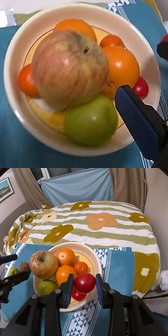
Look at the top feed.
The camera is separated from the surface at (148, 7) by thirty-two centimetres.
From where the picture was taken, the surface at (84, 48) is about fifteen centimetres away.
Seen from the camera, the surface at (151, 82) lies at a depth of twenty-four centimetres.
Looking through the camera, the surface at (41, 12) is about twenty-two centimetres away.
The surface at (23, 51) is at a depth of twenty-one centimetres.
